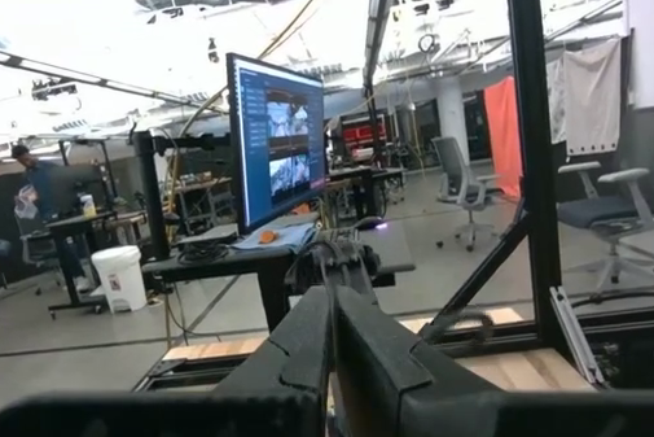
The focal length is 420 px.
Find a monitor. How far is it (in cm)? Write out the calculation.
Pixel: (276, 99)
Edge pixels: (274, 66), (282, 213)
Apparent size = sqrt((282 - 274)**2 + (213 - 66)**2) = 147 px
Real size ~ 41.0 cm
Depth = focal length * real size / apparent size = 420 * 41.0 / 147 = 117.1 cm
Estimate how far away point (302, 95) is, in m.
1.36
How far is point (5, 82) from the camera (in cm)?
457.1
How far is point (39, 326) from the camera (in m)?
4.00
